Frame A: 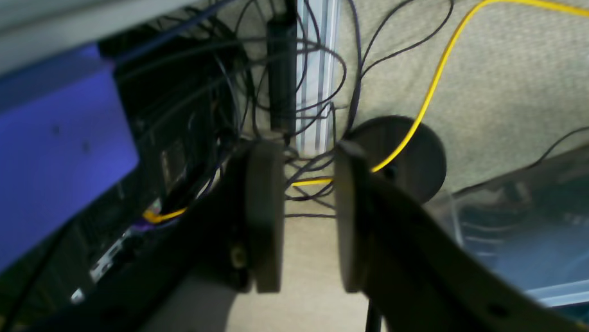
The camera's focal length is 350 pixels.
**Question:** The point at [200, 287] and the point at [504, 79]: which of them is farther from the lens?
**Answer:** The point at [504, 79].

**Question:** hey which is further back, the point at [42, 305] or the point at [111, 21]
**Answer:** The point at [42, 305].

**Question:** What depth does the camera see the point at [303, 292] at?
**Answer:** 42in.

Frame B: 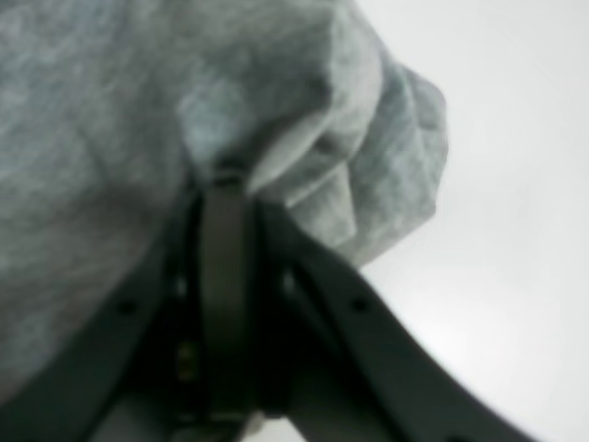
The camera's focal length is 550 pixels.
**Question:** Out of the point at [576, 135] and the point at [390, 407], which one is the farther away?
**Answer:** The point at [576, 135].

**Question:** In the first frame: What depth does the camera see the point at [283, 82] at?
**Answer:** 25in.

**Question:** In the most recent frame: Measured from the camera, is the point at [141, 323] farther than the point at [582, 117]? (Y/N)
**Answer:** N.

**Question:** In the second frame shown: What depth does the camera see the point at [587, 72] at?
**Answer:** 10in.

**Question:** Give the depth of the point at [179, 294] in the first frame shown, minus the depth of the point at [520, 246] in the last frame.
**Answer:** -6in.

